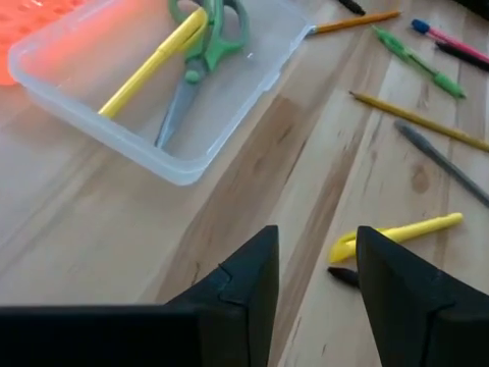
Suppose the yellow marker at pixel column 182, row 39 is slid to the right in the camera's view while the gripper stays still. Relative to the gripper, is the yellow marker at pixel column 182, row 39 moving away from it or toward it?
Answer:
toward it
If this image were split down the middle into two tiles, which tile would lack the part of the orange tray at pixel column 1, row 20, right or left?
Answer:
right
